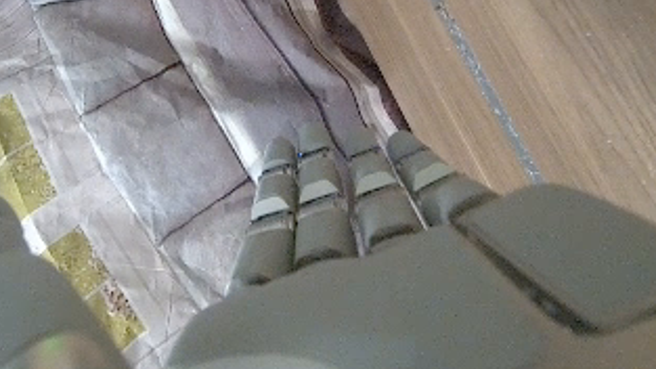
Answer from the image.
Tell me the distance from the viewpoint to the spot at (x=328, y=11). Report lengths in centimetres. 61.8 centimetres
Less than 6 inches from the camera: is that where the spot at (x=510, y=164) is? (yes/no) no
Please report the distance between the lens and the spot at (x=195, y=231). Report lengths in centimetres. 59.9 centimetres
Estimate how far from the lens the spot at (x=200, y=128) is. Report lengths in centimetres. 57.3 centimetres
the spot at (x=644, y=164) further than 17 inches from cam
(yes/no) no
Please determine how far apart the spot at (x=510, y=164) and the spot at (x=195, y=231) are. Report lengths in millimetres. 390 millimetres
